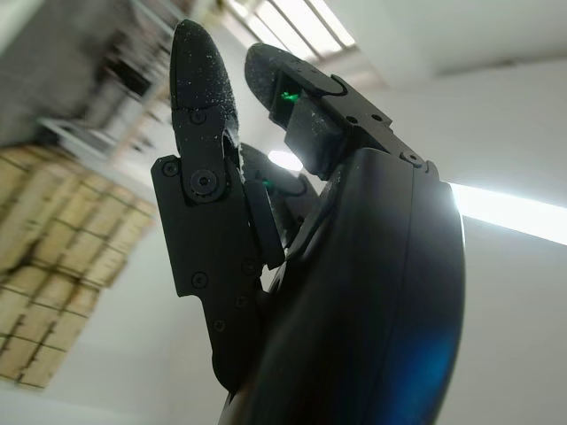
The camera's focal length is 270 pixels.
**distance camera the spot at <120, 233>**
Around 331.7 centimeters.

